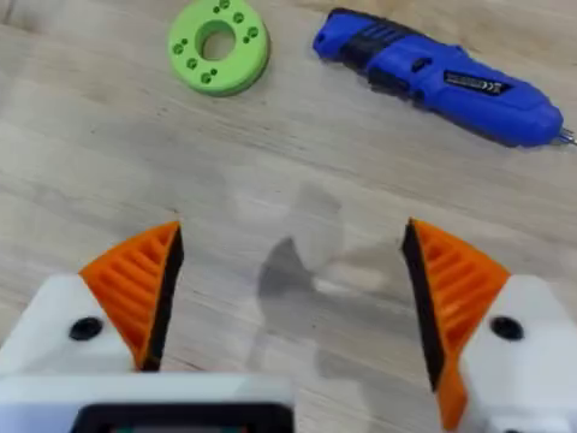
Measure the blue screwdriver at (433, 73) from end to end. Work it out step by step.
Actual span: about 22.6 cm
Edges: (324, 26), (574, 135)
Apparent span = sqrt((574 - 324)^2 + (135 - 26)^2) = 273 px
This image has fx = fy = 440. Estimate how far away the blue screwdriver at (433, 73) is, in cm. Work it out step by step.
Distance from the camera = focal length * actual span / apparent span = 440 * 22.6 / 273 = 36.4 cm
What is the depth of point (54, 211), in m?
0.420
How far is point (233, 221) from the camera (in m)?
0.395
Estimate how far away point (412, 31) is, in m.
0.359
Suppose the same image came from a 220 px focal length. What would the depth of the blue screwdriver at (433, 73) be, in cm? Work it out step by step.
Distance from the camera = focal length * actual span / apparent span = 220 * 22.6 / 273 = 18.2 cm
